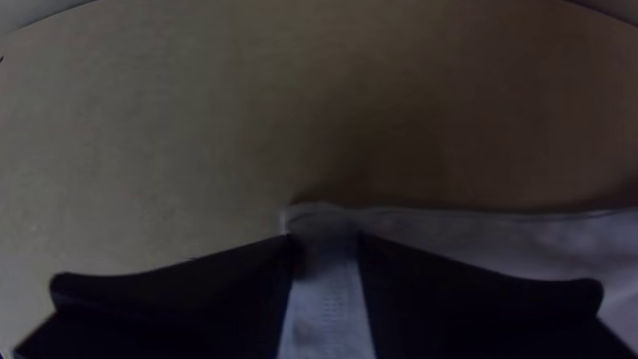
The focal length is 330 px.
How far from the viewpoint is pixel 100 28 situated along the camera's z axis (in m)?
0.154

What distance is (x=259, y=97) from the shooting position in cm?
13.6

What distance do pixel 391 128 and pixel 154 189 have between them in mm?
104

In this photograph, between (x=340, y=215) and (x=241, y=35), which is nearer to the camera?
(x=340, y=215)

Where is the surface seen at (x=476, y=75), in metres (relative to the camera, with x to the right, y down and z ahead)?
(0.072, -0.047, 0.133)

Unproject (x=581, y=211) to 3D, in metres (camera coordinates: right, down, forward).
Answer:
(0.121, 0.018, 0.116)

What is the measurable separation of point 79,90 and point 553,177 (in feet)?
0.814

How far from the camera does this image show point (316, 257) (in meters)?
0.115

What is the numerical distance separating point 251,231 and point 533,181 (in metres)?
0.120

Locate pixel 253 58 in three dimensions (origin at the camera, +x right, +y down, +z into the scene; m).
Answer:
(-0.030, -0.055, 0.140)

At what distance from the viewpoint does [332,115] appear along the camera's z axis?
132mm

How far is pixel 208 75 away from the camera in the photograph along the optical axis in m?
0.140

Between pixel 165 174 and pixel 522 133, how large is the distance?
158mm

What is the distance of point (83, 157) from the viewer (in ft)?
0.444

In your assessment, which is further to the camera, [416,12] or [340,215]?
[416,12]

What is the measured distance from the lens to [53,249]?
126mm

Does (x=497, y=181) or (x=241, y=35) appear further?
(x=241, y=35)

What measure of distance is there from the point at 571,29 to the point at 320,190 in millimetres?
176

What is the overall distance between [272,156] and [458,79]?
0.088 meters

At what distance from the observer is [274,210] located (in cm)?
12.5

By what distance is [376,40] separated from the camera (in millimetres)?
139
